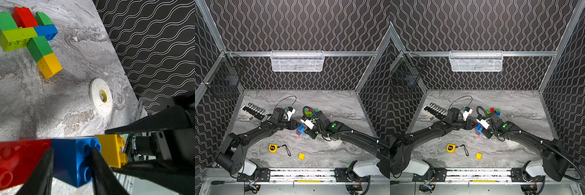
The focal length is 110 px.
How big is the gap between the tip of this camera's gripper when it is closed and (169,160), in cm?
12.9

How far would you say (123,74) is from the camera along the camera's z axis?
2.016 ft

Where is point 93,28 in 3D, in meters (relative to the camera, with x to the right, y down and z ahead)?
(-0.021, -0.278, 0.466)

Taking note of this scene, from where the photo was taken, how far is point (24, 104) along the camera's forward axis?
0.577 feet

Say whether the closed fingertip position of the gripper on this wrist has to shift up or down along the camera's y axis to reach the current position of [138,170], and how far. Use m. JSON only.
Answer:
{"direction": "down", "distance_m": 0.023}

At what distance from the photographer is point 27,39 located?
0.606ft

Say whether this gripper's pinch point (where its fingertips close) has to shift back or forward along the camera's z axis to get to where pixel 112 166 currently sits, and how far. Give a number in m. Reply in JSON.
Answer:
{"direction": "forward", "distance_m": 0.037}

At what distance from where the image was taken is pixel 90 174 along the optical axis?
0.291 ft

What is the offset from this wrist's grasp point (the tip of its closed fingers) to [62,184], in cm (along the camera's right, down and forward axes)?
(-4.6, 11.1, 11.3)

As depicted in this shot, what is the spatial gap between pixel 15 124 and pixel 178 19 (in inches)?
26.28

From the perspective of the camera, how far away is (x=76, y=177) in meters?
0.080

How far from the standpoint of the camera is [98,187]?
0.076 meters

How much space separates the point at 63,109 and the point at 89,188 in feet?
0.584

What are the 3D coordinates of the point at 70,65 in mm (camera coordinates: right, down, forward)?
(-79, -87, 300)

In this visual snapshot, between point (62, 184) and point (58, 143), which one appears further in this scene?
point (62, 184)

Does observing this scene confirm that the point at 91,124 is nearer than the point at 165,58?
Yes

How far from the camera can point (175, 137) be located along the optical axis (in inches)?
6.15

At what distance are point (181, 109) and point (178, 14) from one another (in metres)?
0.550

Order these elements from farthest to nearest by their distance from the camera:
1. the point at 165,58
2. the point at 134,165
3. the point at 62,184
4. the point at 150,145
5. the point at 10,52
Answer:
the point at 165,58
the point at 150,145
the point at 62,184
the point at 10,52
the point at 134,165

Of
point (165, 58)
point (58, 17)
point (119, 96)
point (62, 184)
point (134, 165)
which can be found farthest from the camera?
point (165, 58)

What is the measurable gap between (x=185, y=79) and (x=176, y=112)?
22.48 inches

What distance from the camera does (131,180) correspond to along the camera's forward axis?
414mm

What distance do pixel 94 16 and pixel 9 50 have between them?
464 millimetres

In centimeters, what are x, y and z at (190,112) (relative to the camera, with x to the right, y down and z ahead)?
(8.6, 1.3, 12.9)

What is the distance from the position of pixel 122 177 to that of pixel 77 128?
0.233 meters

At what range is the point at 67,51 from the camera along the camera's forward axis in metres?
0.303

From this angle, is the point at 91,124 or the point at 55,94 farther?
the point at 91,124
